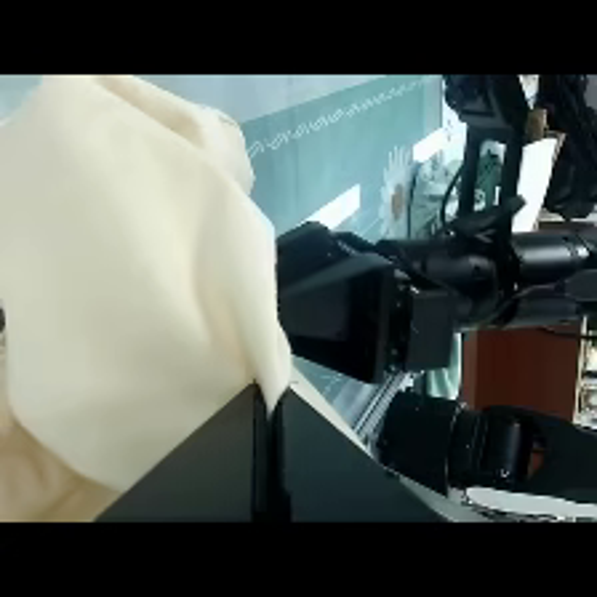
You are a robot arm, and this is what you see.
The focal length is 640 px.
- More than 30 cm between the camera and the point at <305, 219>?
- yes
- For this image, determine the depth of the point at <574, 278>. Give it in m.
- Around 0.357 m.
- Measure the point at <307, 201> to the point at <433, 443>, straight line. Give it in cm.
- ~30.0 cm
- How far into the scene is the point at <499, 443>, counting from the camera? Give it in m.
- Roughly 0.614 m from the viewpoint.
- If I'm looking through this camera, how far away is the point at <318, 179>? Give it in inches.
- It's 19.4 in away.
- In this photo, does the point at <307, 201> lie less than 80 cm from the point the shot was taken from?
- yes
